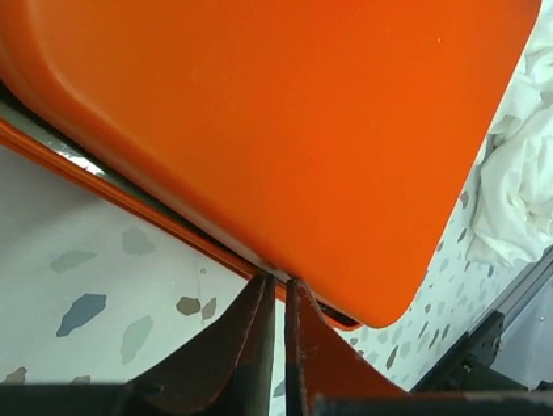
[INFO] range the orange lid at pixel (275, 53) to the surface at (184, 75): 2.7 centimetres
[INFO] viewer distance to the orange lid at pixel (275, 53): 12.4 centimetres
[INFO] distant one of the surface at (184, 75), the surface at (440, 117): the surface at (440, 117)
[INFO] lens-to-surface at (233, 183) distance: 12.3 centimetres
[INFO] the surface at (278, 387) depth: 7.2 centimetres
